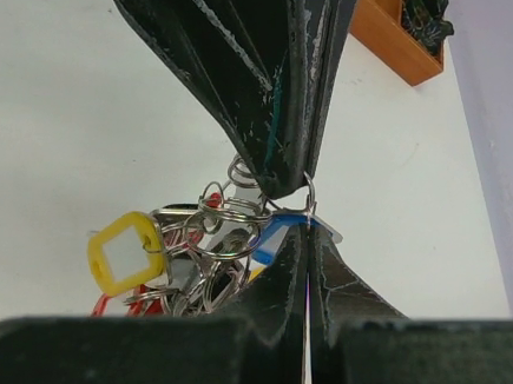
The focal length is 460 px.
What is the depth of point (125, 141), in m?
0.316
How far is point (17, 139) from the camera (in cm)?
27.0
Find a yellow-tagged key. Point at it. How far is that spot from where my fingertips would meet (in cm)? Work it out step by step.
Where the fingertips would meet: at (309, 233), depth ≈ 14.9 cm
Yellow-tagged key: at (124, 253), depth ≈ 15.8 cm
Forward = object depth - fingertip depth = 15.8 - 14.9 = 0.9 cm
Right of the fingertips ≈ -6.4 cm
Down from the fingertips ≈ 0.8 cm
Distance = √(forward² + right² + down²) = √(0.9² + (-6.4)² + 0.8²) = 6.5 cm
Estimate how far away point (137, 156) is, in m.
0.319
